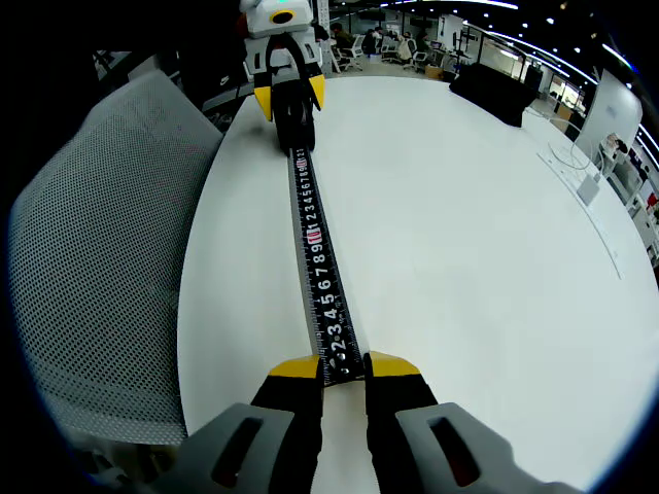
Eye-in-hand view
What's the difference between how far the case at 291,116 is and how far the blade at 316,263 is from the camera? Approx. 4.9 centimeters.
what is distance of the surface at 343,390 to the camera Approx. 11.3 centimeters.
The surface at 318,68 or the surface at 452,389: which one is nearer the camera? The surface at 452,389.
